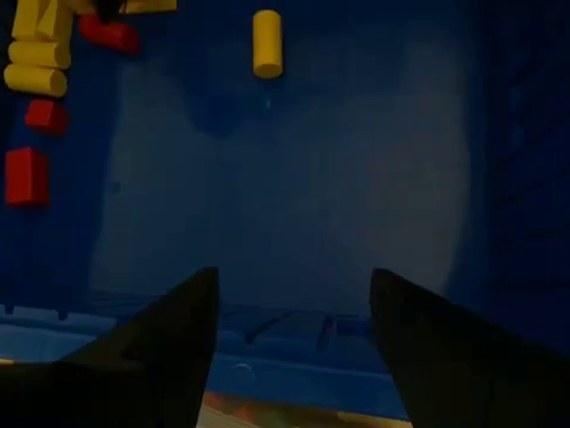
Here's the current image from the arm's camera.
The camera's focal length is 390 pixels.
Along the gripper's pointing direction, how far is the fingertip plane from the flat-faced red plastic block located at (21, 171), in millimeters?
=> Roughly 150 mm.
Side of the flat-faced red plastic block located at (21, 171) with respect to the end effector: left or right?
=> Confirmed: left.
